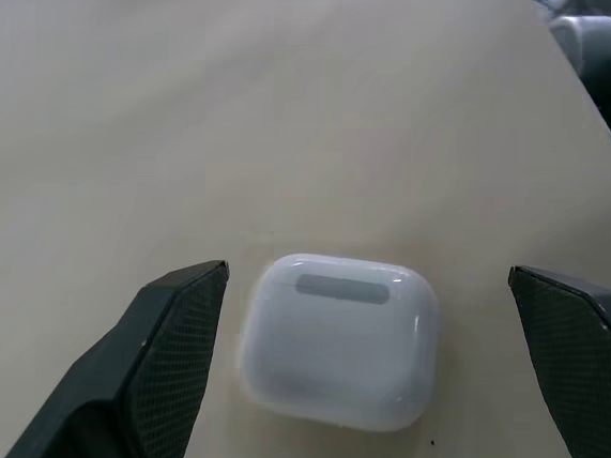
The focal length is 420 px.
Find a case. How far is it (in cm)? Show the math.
Position in the image: (341, 338)
Edge pixels: (243, 327), (436, 355)
Size in pixels = sqrt((436 - 243)^2 + (355 - 327)^2) = 195 px
Physical size: about 5.7 cm
Distance = focal length * physical size / size in pixels = 420 * 5.7 / 195 = 12.3 cm
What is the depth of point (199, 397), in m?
0.08
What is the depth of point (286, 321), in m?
0.12
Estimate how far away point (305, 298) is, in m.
0.12
